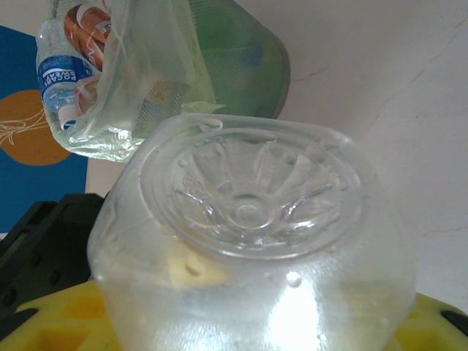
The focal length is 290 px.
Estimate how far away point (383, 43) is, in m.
0.363
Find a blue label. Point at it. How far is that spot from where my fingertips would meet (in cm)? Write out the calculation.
Where the fingertips would meet: pixel (236, 278), depth ≈ 9.4 cm
Blue label: pixel (61, 69), depth ≈ 33.7 cm
Ahead = object depth - fingertip depth = 33.7 - 9.4 = 24.3 cm
Right of the fingertips ≈ -20.4 cm
Down from the fingertips ≈ -16.0 cm
Distance = √(ahead² + right² + down²) = √(24.3² + (-20.4)² + (-16.0)²) = 35.5 cm
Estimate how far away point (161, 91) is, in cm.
28.1
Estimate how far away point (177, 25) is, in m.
0.263
